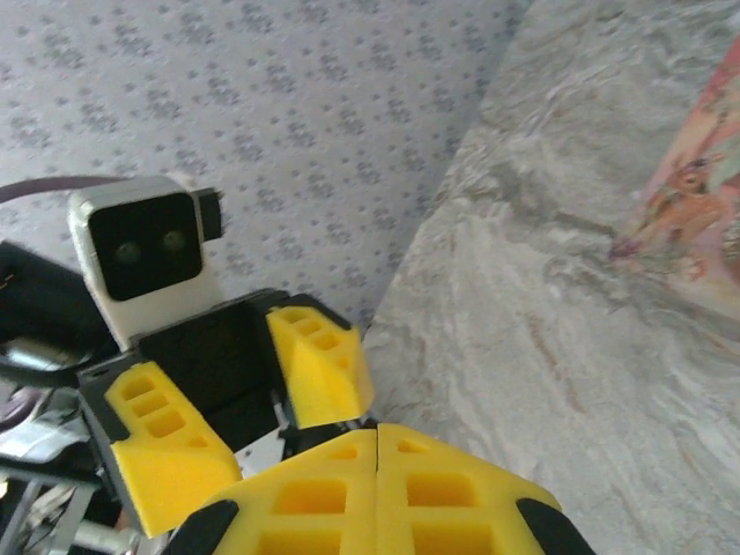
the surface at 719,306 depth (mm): 243
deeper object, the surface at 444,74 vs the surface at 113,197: surface at 444,74
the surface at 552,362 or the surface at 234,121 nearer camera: surface at 552,362
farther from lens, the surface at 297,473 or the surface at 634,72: surface at 634,72
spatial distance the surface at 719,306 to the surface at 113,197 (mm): 297
